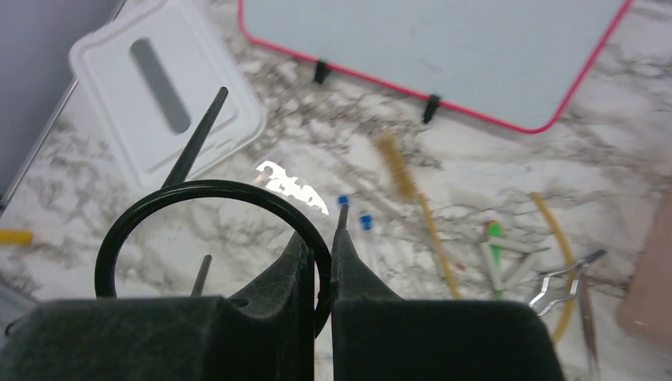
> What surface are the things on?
A white and grey marbled surface
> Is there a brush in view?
Yes, there is a brush with tan bristles and a yellowish handle.
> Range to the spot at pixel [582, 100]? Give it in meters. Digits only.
0.432
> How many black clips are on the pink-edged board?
Two black clips
